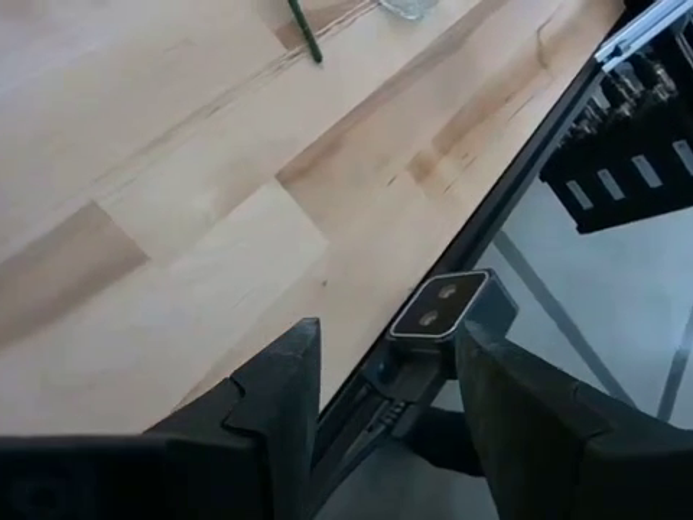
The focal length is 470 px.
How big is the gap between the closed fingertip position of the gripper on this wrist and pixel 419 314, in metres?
0.118

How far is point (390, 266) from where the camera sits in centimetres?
25.2

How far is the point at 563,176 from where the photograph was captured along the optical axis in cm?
60.1

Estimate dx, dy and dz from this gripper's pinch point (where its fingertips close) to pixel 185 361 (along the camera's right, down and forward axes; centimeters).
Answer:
(-7.8, 2.2, 8.3)

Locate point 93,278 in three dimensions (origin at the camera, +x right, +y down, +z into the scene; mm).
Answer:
(-98, 7, 181)

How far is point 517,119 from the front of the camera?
333 mm

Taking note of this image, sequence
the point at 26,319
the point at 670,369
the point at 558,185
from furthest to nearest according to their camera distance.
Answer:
1. the point at 670,369
2. the point at 558,185
3. the point at 26,319

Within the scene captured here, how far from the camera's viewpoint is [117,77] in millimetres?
201

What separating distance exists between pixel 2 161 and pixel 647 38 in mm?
469

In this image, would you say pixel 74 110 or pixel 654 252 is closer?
pixel 74 110

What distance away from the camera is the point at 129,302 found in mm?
186

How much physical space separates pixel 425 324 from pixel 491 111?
0.181 meters

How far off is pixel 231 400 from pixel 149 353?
13.3cm

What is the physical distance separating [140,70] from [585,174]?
54.0 cm

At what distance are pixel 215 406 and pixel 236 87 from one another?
19.5cm

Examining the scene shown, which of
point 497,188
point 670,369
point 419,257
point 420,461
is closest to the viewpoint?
point 419,257

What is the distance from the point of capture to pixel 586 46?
40.3 cm

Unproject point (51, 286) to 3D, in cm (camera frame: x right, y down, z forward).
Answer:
(-11.0, 1.0, 17.4)

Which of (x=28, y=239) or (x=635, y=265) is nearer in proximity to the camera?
(x=28, y=239)

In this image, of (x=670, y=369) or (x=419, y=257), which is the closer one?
(x=419, y=257)

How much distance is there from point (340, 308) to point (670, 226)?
7.791ft

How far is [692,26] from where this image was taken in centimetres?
46.1

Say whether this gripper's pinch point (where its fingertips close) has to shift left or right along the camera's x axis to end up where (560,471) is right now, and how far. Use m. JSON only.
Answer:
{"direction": "right", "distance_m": 0.019}

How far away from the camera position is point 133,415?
17.9 cm

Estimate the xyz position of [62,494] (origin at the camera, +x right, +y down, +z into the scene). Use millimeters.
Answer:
(-21, 18, 35)

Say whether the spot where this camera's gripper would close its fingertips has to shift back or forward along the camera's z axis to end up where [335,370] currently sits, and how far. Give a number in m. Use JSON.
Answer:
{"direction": "forward", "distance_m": 0.115}

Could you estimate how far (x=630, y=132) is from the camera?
51.7 cm
